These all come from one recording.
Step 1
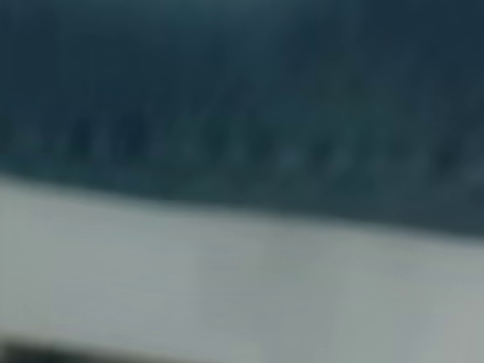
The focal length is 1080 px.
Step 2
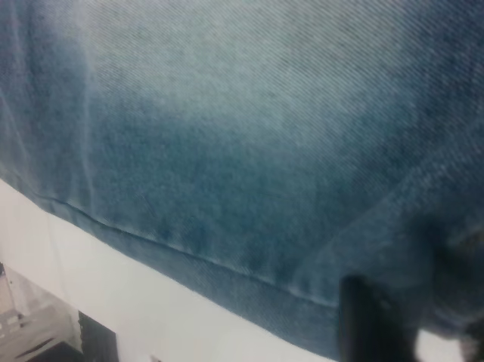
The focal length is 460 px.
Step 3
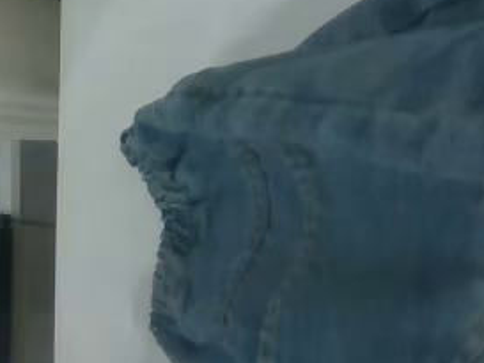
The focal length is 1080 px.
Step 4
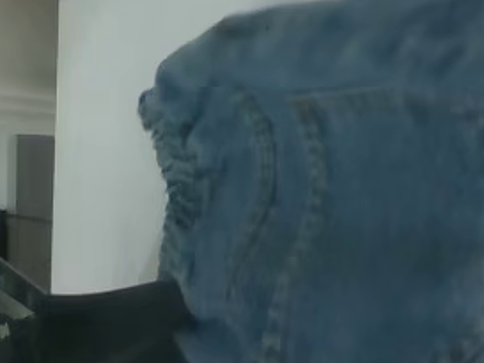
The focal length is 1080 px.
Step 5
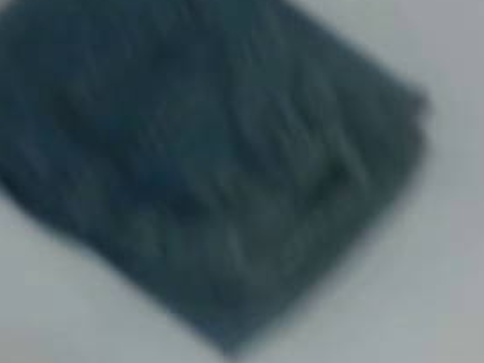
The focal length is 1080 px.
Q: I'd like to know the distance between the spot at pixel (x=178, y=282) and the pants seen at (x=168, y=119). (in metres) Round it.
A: 0.10 m
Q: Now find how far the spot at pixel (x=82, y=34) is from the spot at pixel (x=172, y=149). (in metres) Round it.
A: 0.10 m
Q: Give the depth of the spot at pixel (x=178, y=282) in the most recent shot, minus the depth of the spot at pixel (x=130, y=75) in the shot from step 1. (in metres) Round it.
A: 0.26 m
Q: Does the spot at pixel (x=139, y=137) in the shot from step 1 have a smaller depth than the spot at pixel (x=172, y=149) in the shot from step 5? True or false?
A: True
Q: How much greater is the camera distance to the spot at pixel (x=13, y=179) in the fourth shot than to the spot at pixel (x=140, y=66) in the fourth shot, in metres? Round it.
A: 0.99 m
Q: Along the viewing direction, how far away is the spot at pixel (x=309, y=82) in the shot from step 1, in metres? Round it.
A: 0.31 m
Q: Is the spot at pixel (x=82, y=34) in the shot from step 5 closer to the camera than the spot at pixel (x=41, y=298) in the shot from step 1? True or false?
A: False
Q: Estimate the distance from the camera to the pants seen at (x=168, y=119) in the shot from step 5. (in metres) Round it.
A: 0.64 m
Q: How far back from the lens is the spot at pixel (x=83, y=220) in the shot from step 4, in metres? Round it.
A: 0.84 m
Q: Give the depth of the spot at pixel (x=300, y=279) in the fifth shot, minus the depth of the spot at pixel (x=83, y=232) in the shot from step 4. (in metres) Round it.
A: -0.22 m
